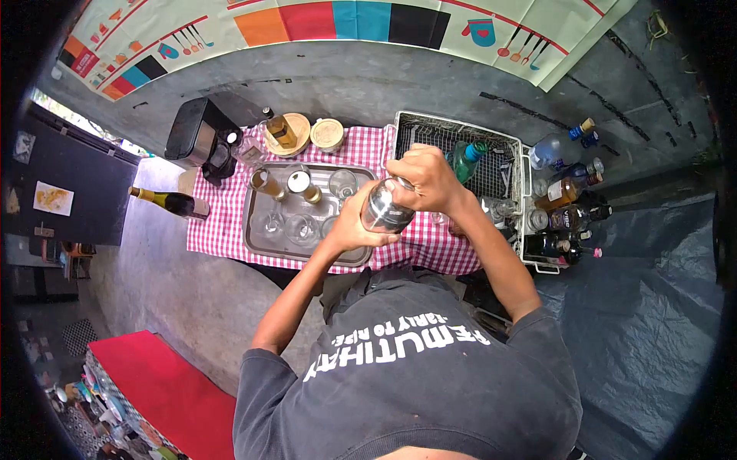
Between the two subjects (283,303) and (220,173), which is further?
(220,173)

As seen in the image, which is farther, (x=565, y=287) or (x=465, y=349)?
(x=565, y=287)

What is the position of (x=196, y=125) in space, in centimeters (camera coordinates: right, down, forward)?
(-48.2, -29.5, 47.6)

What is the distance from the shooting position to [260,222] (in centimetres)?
68.3

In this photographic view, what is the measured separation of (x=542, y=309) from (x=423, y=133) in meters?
0.595

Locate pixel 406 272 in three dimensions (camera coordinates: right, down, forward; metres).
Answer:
(0.079, 0.088, 0.494)

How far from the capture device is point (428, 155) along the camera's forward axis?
0.941 ft

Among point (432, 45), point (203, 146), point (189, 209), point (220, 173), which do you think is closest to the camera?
point (432, 45)

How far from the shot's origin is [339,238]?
38.0cm

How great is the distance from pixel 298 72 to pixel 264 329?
597 mm

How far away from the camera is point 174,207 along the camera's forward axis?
0.569 meters

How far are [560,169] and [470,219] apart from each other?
560 mm

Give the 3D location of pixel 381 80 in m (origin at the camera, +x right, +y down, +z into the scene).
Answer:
(0.031, -0.380, 0.512)

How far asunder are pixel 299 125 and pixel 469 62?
1.752ft

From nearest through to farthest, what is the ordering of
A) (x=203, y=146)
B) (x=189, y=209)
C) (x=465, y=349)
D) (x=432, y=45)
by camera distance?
(x=465, y=349) < (x=432, y=45) < (x=203, y=146) < (x=189, y=209)

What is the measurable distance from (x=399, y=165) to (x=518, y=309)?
0.993 feet

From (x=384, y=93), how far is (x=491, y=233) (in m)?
0.473

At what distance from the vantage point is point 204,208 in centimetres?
66.9

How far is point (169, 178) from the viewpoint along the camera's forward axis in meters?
1.373

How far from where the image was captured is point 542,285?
0.734 meters

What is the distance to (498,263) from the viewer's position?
32.5 cm

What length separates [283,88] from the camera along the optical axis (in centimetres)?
55.9

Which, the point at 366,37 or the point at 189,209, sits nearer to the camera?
the point at 366,37
